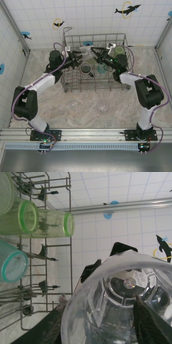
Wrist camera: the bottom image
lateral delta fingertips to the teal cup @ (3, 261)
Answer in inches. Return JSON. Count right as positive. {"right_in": -5.7}
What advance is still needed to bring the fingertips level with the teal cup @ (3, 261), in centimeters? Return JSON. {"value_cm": 11.0}
